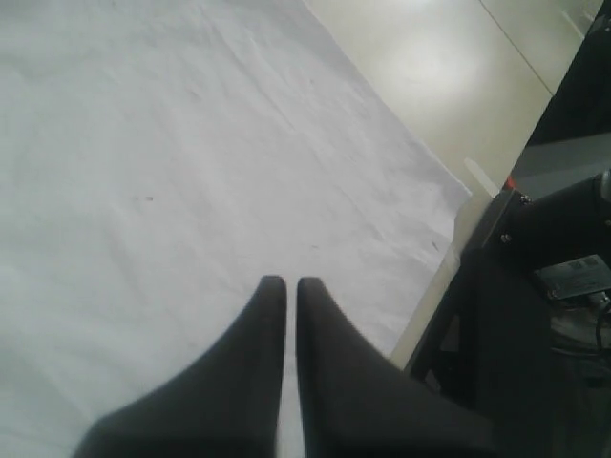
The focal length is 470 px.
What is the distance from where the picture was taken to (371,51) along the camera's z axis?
0.484 metres

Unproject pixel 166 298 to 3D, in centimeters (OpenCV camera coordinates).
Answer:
(-7.9, 5.3, 27.5)

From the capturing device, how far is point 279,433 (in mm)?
280

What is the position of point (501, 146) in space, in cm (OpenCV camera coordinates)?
(22.9, -7.0, 54.4)

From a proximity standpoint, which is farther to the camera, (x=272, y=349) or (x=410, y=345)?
(x=410, y=345)

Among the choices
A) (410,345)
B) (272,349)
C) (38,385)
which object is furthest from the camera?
(410,345)

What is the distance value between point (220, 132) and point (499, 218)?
28.3 cm

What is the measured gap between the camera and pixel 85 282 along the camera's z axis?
0.841ft

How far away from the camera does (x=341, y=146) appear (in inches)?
15.69

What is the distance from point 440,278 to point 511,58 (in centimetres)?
40.0

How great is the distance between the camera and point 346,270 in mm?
349

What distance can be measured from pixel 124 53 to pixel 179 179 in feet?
0.322

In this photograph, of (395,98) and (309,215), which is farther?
(395,98)

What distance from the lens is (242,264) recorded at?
0.308m

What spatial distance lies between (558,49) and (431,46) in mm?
331

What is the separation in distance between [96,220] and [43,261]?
0.035 m

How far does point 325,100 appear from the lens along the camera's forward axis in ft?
1.350

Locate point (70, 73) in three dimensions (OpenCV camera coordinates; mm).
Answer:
(-147, -84, 299)

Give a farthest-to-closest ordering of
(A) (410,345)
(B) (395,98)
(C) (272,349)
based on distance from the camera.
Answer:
(B) (395,98) → (A) (410,345) → (C) (272,349)

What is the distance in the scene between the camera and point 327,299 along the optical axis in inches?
3.91

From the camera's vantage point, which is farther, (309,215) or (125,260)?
(309,215)

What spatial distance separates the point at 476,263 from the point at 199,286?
263 millimetres

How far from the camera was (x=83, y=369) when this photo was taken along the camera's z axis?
0.788 feet
